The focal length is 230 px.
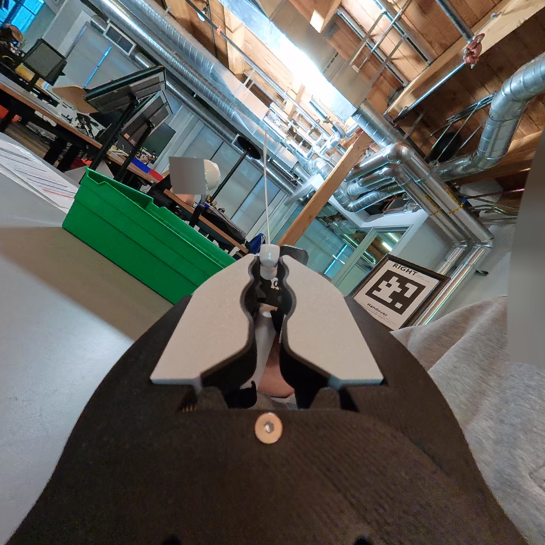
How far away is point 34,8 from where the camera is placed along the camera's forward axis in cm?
479.1

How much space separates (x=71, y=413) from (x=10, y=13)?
8631 mm

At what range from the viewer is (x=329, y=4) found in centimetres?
214.6

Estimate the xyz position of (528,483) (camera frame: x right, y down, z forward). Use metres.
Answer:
(0.202, 0.167, 0.181)

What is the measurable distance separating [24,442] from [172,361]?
0.140 m

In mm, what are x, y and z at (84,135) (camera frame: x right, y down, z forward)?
(-1763, -1286, 2143)

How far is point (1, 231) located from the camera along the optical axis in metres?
0.262

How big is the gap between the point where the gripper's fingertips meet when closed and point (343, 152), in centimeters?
435.6

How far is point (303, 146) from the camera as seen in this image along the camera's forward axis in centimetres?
461.6

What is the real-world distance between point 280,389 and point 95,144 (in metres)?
3.088

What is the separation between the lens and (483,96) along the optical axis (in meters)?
2.314

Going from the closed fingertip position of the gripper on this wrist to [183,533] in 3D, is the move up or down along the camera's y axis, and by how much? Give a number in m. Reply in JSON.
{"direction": "down", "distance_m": 0.052}

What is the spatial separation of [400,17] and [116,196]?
3.294 metres

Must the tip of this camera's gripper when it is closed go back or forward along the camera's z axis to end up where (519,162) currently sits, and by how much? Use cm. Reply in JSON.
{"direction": "forward", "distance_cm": 203.1}

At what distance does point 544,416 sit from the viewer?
200 millimetres

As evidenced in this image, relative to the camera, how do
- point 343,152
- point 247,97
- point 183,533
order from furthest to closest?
point 247,97 > point 343,152 > point 183,533

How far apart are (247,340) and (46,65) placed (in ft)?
12.473

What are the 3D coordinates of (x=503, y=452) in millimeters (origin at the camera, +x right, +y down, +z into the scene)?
(206, 160, 203)

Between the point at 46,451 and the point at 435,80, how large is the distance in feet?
10.329

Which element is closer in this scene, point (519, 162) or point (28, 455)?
point (28, 455)

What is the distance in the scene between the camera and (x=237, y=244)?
1.779m

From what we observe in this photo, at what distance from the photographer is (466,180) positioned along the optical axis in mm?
2663

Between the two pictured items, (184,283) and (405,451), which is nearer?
(405,451)

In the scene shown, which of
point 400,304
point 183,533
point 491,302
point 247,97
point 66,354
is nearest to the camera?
point 183,533

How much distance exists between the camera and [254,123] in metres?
4.675

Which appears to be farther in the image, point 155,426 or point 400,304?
point 400,304

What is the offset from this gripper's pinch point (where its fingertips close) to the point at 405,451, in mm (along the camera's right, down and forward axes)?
(28, 46, -98)
